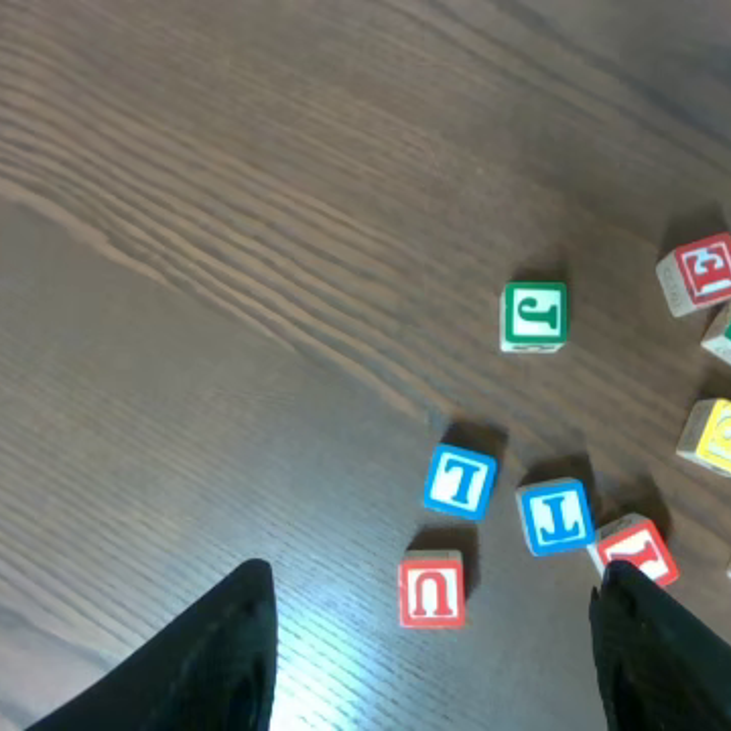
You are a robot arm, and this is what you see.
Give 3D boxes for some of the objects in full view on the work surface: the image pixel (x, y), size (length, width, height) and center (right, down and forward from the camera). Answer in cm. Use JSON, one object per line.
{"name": "green letter block", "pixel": [535, 315], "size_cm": [3.1, 3.0, 3.1], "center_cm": [8.3, -2.1, 32.9]}

